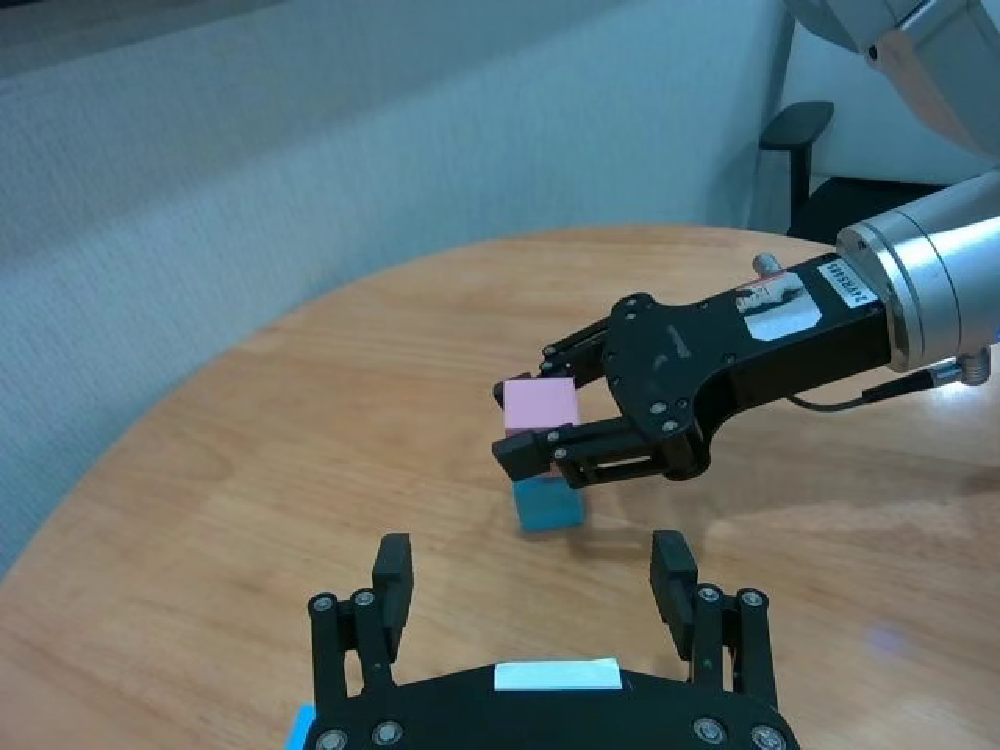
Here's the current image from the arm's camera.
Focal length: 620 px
camera depth of the blank white label strip: 4 inches
the pink block range from camera: 10 inches
the pink block seen at (541, 407)–the blank white label strip seen at (558, 677) distance: 6 inches
